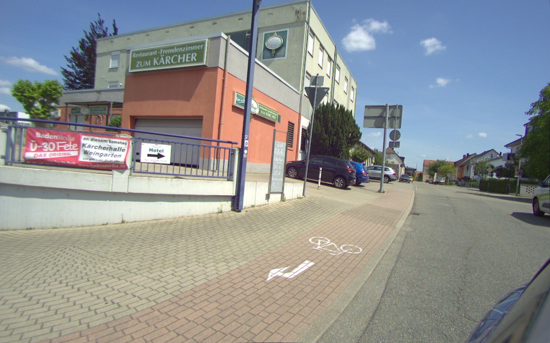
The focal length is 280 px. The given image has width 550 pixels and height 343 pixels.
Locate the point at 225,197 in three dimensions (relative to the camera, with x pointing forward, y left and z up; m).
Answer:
(7.12, 1.14, -0.71)

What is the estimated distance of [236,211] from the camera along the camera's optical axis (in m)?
7.07

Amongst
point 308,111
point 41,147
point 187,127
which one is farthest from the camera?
point 308,111

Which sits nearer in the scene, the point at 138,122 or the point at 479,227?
the point at 479,227

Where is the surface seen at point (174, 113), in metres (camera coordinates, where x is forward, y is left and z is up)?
(12.11, 4.13, 2.23)

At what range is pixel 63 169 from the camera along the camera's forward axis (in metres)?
5.84

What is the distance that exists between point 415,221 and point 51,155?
9232 mm

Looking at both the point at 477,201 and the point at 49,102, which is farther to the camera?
the point at 49,102

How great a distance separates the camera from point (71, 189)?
19.2 ft

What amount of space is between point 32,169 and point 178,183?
280cm

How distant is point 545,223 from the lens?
863 cm

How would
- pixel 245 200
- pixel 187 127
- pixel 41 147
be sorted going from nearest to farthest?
pixel 41 147, pixel 245 200, pixel 187 127

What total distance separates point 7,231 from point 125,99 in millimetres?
9166

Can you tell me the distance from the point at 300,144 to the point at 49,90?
66.7 feet

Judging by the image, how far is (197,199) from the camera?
668cm

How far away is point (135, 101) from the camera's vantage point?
1322cm

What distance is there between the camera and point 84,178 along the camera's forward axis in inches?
228

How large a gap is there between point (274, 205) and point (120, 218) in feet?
12.2

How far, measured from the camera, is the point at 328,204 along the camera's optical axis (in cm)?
861

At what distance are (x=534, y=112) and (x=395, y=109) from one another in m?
18.6

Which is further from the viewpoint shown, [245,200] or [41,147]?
[245,200]

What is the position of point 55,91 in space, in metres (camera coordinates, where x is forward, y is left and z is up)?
(22.93, 17.40, 5.97)

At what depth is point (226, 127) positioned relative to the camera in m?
11.9
